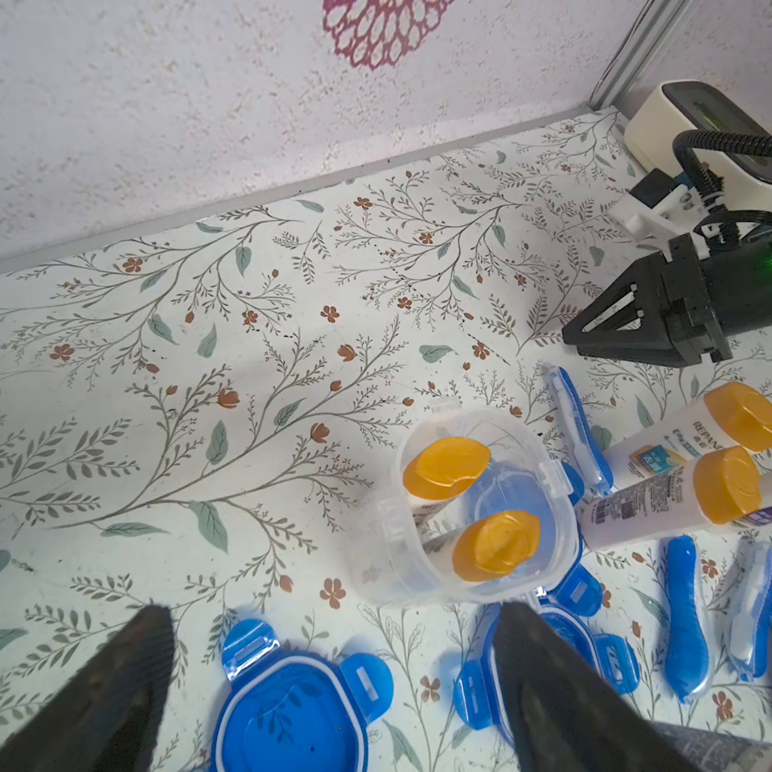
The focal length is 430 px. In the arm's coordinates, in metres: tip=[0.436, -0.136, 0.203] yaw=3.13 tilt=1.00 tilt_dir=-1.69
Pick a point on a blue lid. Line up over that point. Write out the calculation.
Blue lid: at (300, 709)
Where the gripper would land: (293, 641)
Gap right in the image: about 0.005 m
Gap up in the image: about -0.032 m
Image right, in the arm's axes = (cos(yaw), sin(yaw)) = (cos(3.13), sin(3.13)) = (-1.000, 0.012)
Image up, in the arm's axes = (-sin(yaw), cos(yaw)) = (-0.012, -1.000)
Move = gap right * image right + gap up * image up = 0.005 * (-1.000, 0.012) + (-0.032) * (-0.012, -1.000) = (-0.005, 0.032) m
Goal = tip + move = (0.436, -0.136) + (-0.005, 0.032) = (0.431, -0.104) m
Distance to move = sqrt((-0.005)^2 + 0.032^2) = 0.032 m
Lined up to begin with (within 0.02 m)? 0.032 >= 0.02, so no
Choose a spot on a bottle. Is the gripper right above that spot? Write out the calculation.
Bottle: at (707, 491)
Where the gripper would land: (293, 641)
Gap right in the image: about 0.224 m
Gap up in the image: about 0.067 m
Image right, in the arm's axes = (cos(yaw), sin(yaw)) = (cos(3.13), sin(3.13)) = (-1.000, 0.012)
Image up, in the arm's axes = (-sin(yaw), cos(yaw)) = (-0.012, -1.000)
Move = gap right * image right + gap up * image up = 0.224 * (-1.000, 0.012) + 0.067 * (-0.012, -1.000) = (-0.225, -0.064) m
Goal = tip + move = (0.436, -0.136) + (-0.225, -0.064) = (0.211, -0.200) m
Distance to move = sqrt((-0.225)^2 + (-0.064)^2) = 0.234 m
Lined up (within 0.02 m)? 0.234 >= 0.02, so no
